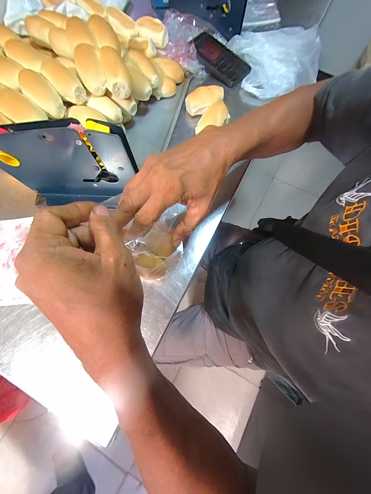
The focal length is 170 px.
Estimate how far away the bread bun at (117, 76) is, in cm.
32.3
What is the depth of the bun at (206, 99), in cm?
39.0
